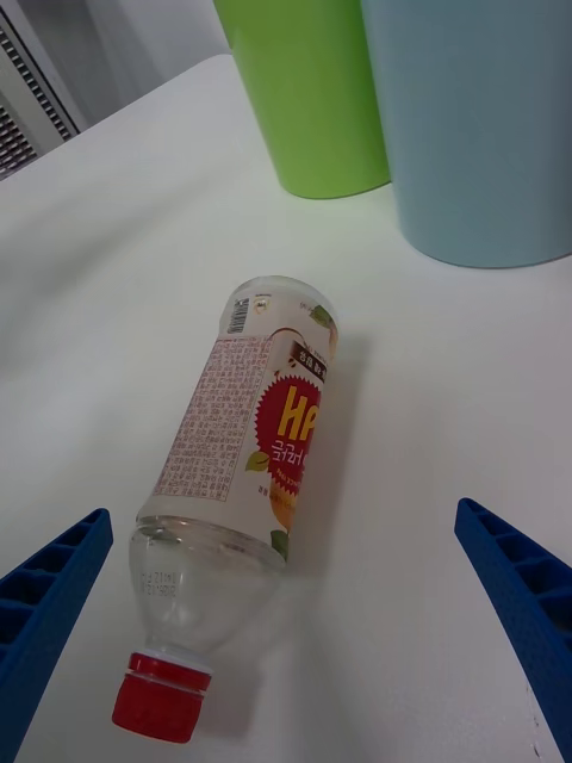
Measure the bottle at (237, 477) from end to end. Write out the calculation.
Real span ≈ 21.0 cm
Opposite edges: (131, 730), (316, 291)
Apparent span = √((316 - 131)² + (730 - 291)²) = 476 px
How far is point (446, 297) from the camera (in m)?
0.297
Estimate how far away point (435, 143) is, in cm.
25.5
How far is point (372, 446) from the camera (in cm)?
25.1
